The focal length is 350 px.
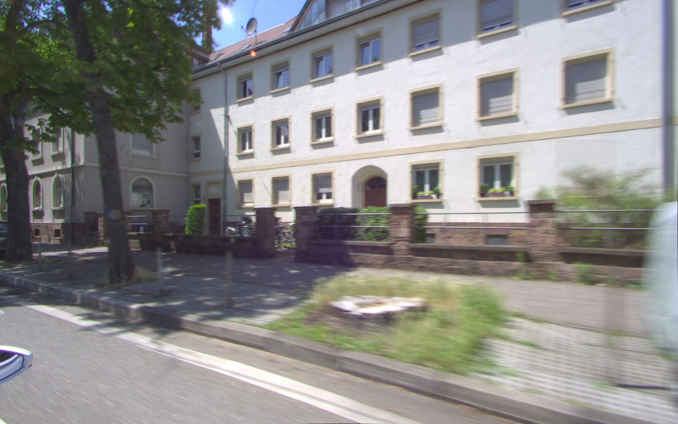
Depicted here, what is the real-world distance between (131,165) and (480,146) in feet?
60.4

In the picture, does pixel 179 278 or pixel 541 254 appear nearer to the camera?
pixel 541 254

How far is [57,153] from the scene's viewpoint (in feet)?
64.8

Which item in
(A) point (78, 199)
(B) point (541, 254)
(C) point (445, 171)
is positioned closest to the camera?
(B) point (541, 254)

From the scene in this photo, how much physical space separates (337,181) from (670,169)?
11.9 m

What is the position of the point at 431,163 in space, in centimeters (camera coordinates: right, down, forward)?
(380, -221, 1436)

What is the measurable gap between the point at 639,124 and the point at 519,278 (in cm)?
783

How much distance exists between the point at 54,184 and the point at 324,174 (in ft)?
52.1

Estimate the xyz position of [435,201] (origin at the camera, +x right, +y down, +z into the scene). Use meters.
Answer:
(3.95, -0.65, 14.19)

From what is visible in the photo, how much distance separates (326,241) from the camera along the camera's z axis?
32.1 ft

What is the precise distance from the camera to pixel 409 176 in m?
14.8

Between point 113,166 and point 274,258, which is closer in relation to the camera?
point 113,166

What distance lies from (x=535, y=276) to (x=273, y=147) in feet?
48.9

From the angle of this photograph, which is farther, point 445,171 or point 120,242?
point 445,171

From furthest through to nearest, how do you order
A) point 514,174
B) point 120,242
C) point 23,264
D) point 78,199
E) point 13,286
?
point 78,199
point 514,174
point 23,264
point 13,286
point 120,242

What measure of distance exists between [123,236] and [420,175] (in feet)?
37.1

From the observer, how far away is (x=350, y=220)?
10.1 metres

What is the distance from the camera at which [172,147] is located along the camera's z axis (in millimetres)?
21946

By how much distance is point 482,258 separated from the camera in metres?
7.66

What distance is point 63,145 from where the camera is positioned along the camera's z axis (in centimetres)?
1950

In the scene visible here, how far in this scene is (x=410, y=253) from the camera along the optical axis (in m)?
8.52

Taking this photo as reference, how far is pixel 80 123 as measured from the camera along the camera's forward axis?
12.2 metres

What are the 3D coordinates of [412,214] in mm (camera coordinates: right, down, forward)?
(1844, -103, 8723)
